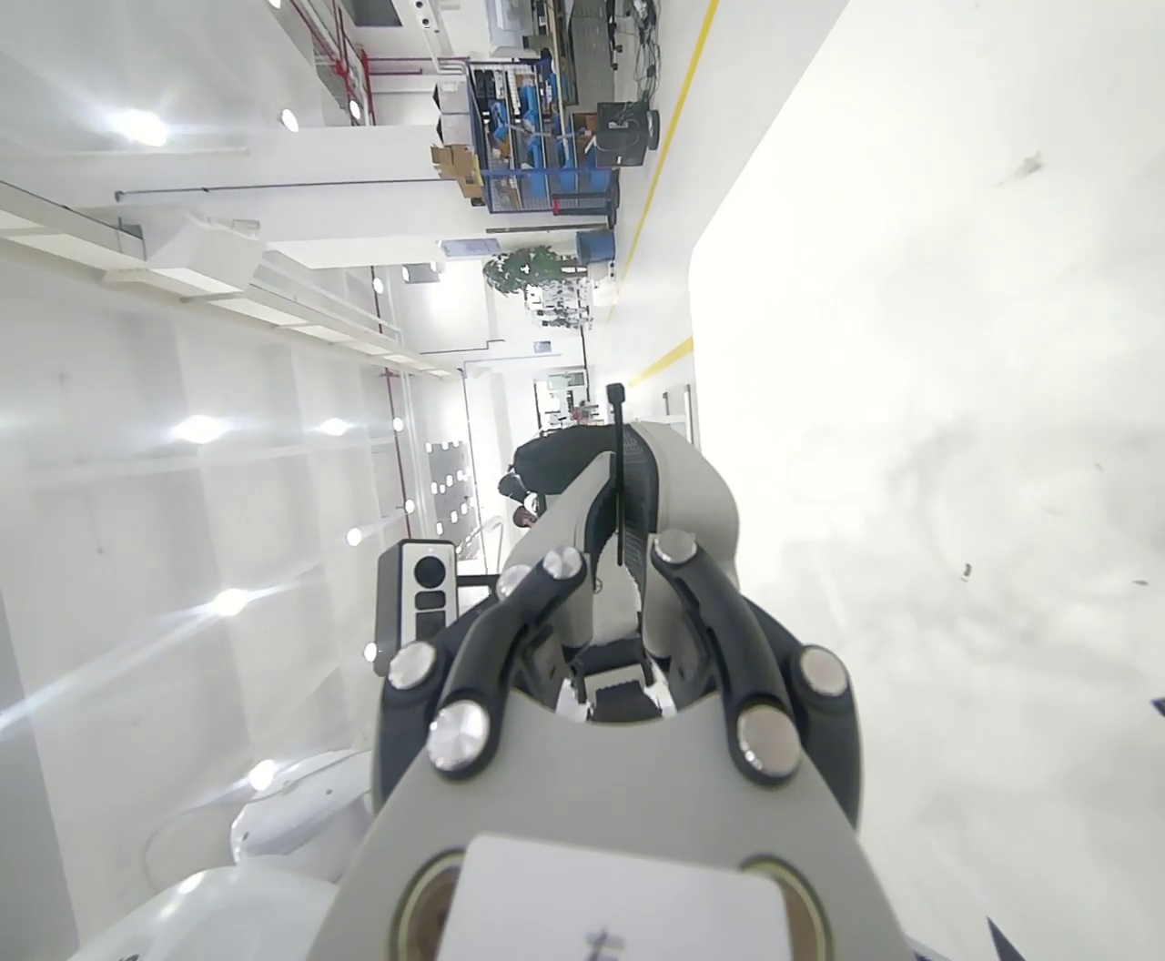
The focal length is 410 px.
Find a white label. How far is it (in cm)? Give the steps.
Position in the image: (528, 899)
Edge pixels: (454, 898), (781, 898)
Size in pixels = 781 - 454 = 327 px
Physical size ≈ 3.5 cm
Distance from the camera = focal length * physical size / size in pixels = 410 * 3.5 / 327 = 4.4 cm
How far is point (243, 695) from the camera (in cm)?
394.1
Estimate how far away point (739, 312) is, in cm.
49.7
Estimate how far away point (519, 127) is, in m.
3.997
